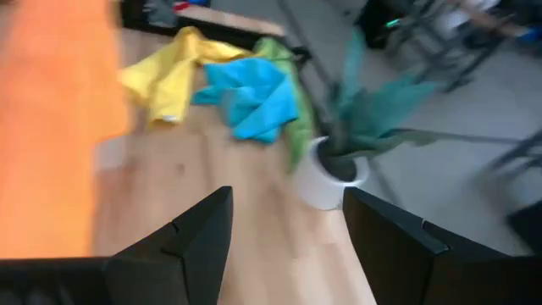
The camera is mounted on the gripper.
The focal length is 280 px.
Is the spot at (423,70) more remote from the camera than the spot at (356,171)?
a. Yes b. No
a
Which is closest to the camera between the spot at (399,165) and the spot at (334,210)?
a. the spot at (399,165) b. the spot at (334,210)
b
farther from camera: the spot at (377,259) than the spot at (184,101)?
a. No b. Yes
a
